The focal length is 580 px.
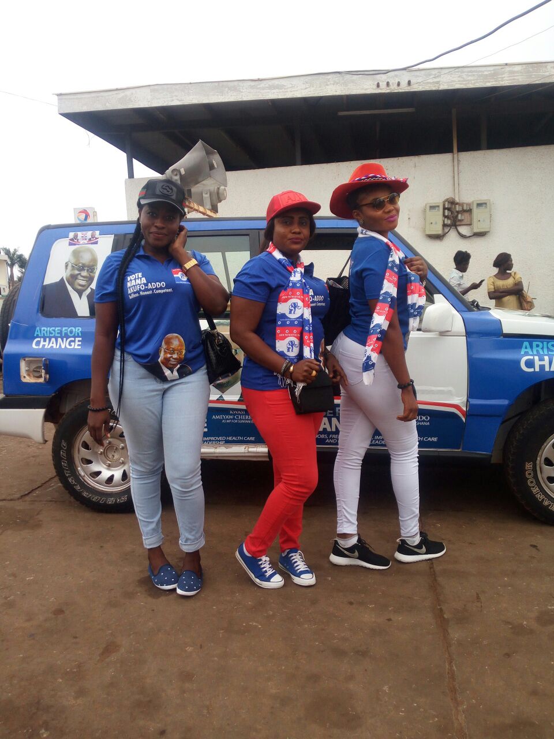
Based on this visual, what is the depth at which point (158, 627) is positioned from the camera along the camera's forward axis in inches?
96.0

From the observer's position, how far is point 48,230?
3.80 metres

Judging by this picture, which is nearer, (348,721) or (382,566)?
(348,721)

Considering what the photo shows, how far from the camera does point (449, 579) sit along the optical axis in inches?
110

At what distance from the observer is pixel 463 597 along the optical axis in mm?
2629

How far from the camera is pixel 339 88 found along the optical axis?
8523 mm

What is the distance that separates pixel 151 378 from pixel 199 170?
1.81 meters

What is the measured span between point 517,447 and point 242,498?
6.00 ft

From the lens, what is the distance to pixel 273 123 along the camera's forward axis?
982cm

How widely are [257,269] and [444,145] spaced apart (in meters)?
11.0

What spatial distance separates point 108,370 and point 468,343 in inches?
78.6

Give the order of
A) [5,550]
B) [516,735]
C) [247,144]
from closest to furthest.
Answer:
1. [516,735]
2. [5,550]
3. [247,144]

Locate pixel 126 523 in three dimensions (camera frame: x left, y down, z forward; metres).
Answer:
(0.93, 0.95, 3.60)

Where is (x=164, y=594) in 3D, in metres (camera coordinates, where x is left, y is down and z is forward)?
(0.53, 1.05, 2.73)

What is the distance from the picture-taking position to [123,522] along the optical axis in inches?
143

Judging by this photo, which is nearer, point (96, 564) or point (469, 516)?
point (96, 564)

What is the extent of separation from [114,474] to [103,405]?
4.17 ft

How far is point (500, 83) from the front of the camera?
8.21 m

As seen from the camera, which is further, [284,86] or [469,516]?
[284,86]

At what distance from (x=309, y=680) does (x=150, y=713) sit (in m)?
0.56

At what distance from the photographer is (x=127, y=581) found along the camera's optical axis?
287 centimetres

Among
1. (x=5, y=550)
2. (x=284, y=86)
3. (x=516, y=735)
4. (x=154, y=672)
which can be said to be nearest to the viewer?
(x=516, y=735)

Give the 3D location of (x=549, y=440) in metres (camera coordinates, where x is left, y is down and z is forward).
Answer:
(-1.53, 0.40, 3.29)
